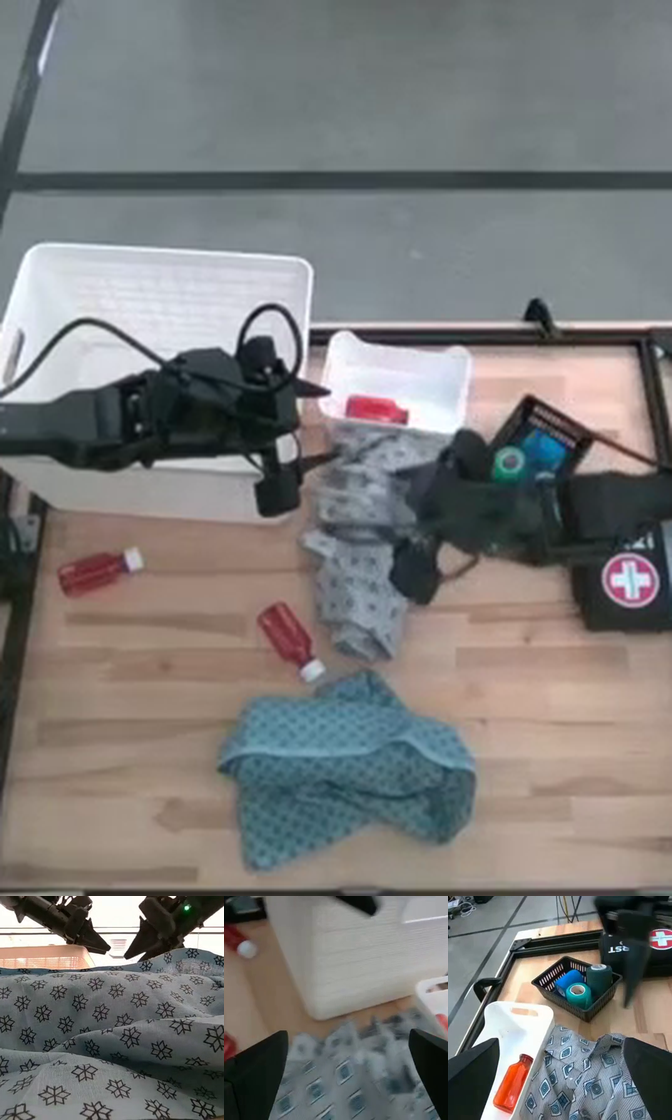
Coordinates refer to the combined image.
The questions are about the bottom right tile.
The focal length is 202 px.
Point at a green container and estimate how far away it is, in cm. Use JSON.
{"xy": [598, 977], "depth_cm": 37.5}
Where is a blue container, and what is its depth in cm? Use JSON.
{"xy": [568, 979], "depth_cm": 42.3}
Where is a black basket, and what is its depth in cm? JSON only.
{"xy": [595, 1003], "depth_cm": 36.1}
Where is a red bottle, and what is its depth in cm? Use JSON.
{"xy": [512, 1083], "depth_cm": 30.3}
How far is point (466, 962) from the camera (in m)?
2.561
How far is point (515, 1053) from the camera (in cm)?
38.0
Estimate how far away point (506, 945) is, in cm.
260.4
